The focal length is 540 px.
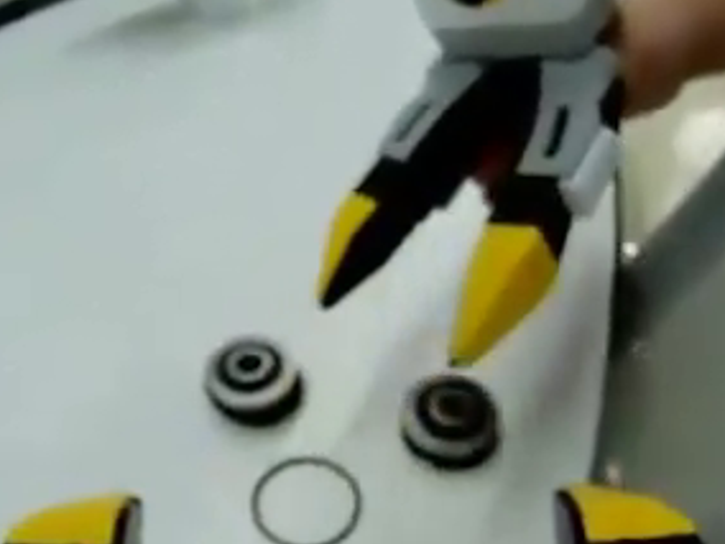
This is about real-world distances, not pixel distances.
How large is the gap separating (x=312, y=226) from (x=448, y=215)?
90 mm

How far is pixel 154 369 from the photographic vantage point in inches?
10.24

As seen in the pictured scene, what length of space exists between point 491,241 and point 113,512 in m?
0.139

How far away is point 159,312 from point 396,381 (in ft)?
0.453

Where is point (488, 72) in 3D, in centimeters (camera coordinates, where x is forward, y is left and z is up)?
(21.9, -5.5, 8.5)

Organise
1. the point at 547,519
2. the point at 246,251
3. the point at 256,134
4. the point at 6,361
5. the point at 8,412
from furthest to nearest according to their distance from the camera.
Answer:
the point at 256,134 → the point at 246,251 → the point at 6,361 → the point at 8,412 → the point at 547,519

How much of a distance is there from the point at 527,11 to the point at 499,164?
7.6 centimetres

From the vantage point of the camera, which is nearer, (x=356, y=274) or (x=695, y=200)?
(x=356, y=274)

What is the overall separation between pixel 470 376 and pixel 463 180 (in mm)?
95

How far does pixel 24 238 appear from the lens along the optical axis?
0.343 meters

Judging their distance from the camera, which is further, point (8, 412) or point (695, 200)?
point (695, 200)

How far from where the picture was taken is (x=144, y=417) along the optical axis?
9.36 inches

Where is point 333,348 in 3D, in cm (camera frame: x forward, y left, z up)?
(27.4, 1.5, -3.9)

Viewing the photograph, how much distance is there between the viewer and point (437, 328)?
0.930ft

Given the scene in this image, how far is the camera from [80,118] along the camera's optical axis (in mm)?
499

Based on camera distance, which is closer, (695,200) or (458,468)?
(458,468)

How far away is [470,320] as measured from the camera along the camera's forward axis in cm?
17.1

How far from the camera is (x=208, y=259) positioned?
0.326m

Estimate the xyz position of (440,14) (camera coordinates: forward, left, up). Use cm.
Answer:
(20.5, -3.3, 10.6)

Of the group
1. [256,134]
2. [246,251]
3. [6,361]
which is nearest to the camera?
[6,361]

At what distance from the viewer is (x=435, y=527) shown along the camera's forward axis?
7.93 inches

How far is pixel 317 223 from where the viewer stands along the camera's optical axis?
352mm

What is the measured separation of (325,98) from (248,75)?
11.7 centimetres
